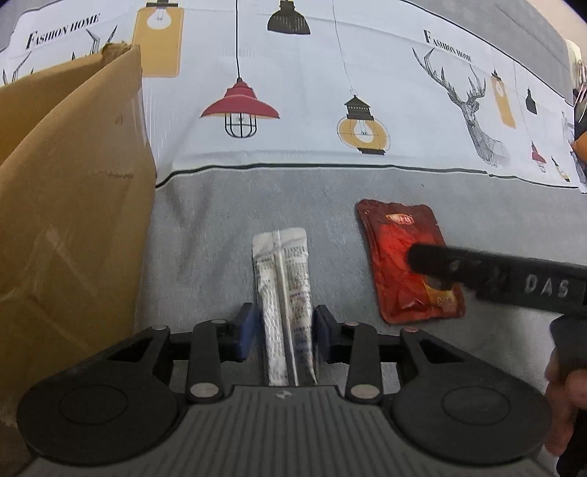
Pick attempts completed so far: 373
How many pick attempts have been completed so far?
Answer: 373 attempts
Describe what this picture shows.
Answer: A black gripper reaches over a grey surface with a silver packet between its jaws, a red sachet nearby, a cardboard box on the left, a hand with a black cylindrical object on the right, and fabric printed with lamps and a deer behind.
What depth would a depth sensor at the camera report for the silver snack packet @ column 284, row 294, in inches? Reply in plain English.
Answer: That's 6.1 inches.
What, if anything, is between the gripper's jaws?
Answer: A narrow, shiny silver packet is between the jaws.
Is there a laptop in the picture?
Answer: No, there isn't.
